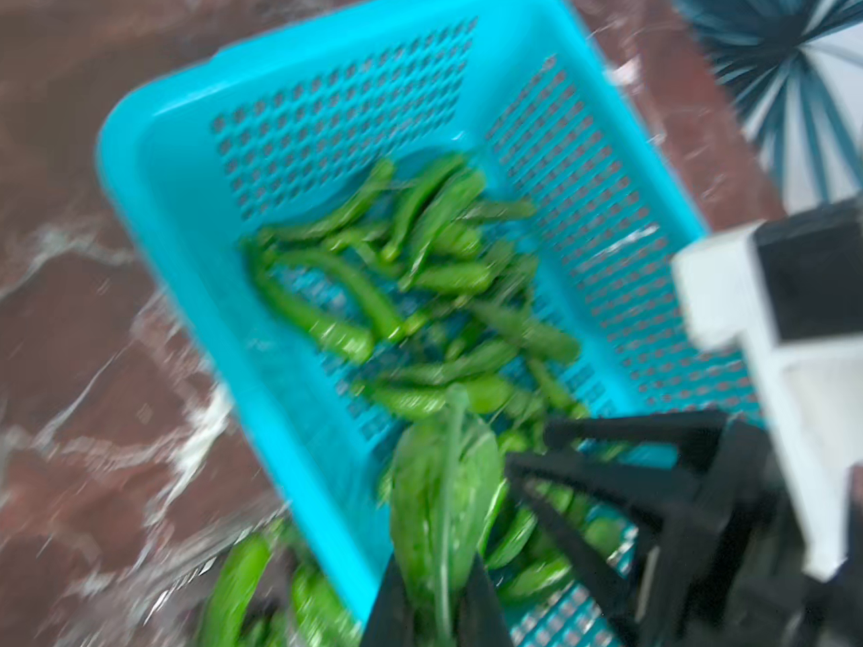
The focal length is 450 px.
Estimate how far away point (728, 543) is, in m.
0.14
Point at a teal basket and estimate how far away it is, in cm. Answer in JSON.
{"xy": [459, 63], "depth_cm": 29.2}
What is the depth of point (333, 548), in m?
0.18
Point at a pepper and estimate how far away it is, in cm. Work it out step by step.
Pixel: (445, 164)
Edges: (380, 254), (453, 153)
Size in the image = sqrt((453 - 380)**2 + (254 - 153)**2) = 125 px
Actual size ~ 8.7 cm
Depth = focal length * actual size / size in the image = 450 * 8.7 / 125 = 31.3 cm
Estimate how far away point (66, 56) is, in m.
0.28
